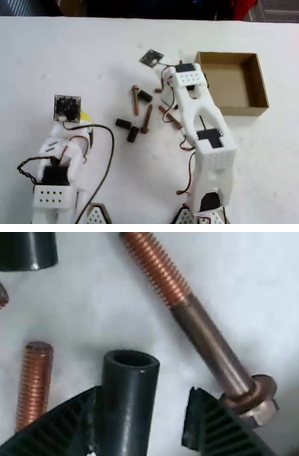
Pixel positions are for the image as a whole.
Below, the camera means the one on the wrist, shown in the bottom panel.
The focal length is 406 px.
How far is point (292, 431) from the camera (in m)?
0.148
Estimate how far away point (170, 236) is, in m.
0.124
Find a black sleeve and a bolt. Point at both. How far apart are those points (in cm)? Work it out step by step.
Black sleeve: at (128, 406), depth: about 12.2 cm
Bolt: at (196, 319), depth: about 12.2 cm
Offset in the image plane: about 3.3 cm
Depth offset = 12.2 - 12.2 = 0.0 cm
Total distance = sqrt(offset in the image plane^2 + depth offset^2) = sqrt(3.3^2 + 0.0^2) = 3.3 cm
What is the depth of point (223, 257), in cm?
12.8
